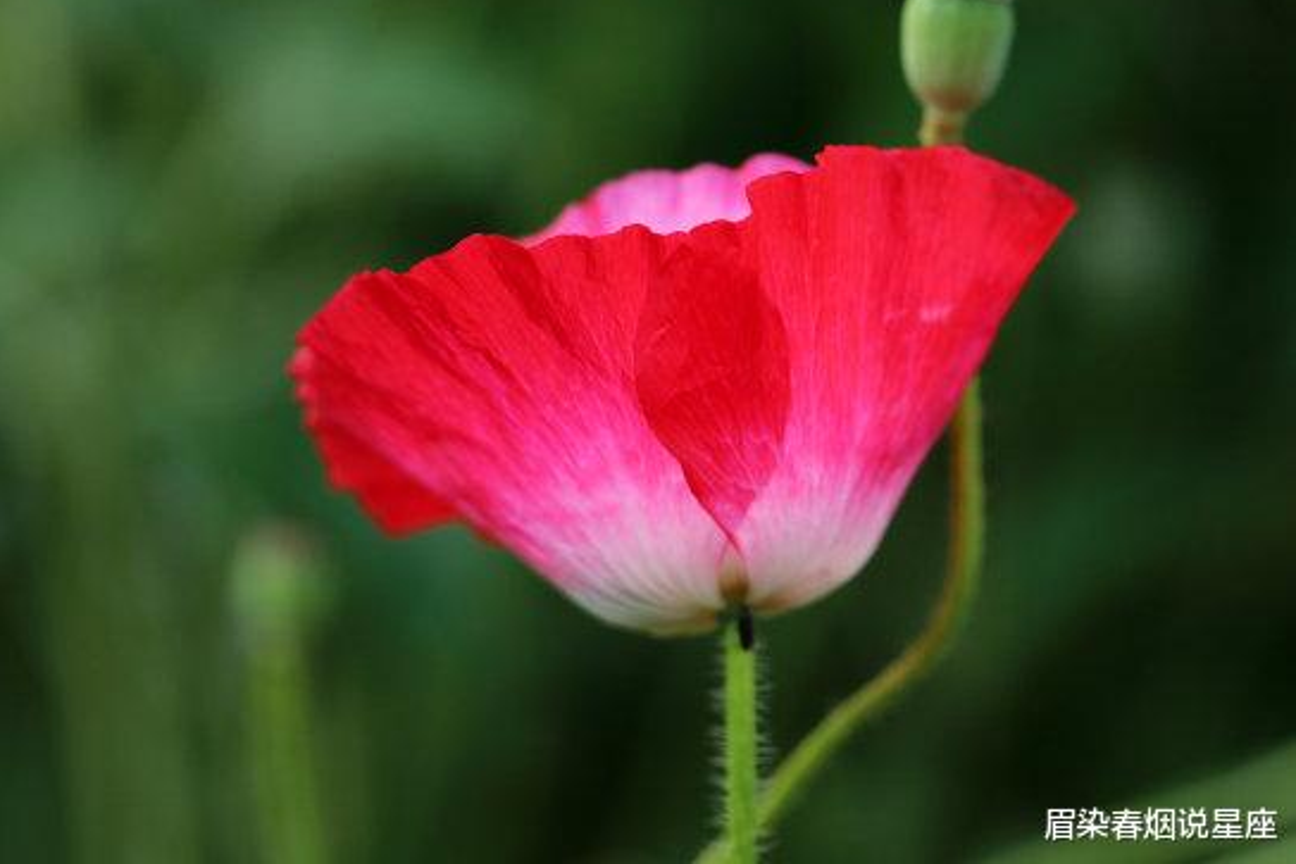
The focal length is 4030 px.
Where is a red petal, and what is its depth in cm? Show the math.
Position in the image: (877, 334)
Endpoints: (782, 605), (944, 148)
Size in pixels = √((944 - 782)² + (605 - 148)²) = 485 px
Physical size ≈ 4.4 cm
Distance from the camera = focal length × physical size / size in pixels = 4030 × 4.4 / 485 = 36.6 cm
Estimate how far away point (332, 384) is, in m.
0.395
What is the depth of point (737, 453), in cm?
37.3
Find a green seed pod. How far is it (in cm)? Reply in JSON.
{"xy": [956, 36], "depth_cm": 37.6}
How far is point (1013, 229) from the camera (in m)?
0.363
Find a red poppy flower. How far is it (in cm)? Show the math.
Position in the image: (684, 370)
Endpoints: (327, 462), (1070, 213)
Size in pixels = √((1070 - 327)² + (462 - 213)²) = 784 px
Physical size ≈ 7.2 cm
Distance from the camera = focal length × physical size / size in pixels = 4030 × 7.2 / 784 = 37.0 cm
